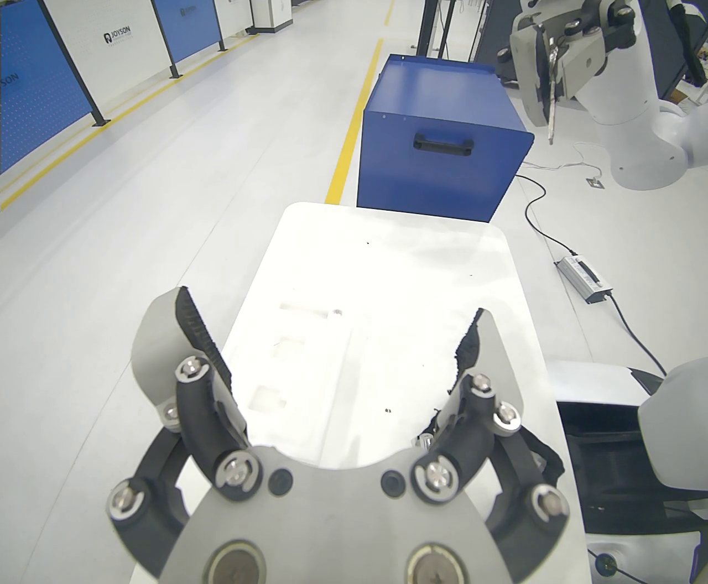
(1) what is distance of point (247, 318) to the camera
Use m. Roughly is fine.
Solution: 0.49 meters
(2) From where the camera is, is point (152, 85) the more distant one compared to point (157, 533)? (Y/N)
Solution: Y
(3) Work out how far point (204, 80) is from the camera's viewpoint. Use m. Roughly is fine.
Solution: 3.19 meters
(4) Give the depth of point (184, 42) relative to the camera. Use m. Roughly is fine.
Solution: 3.25 meters
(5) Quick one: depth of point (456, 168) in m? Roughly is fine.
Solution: 0.68 meters
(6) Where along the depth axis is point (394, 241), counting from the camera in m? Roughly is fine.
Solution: 0.67 meters
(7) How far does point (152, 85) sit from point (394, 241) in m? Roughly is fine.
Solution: 4.36 meters
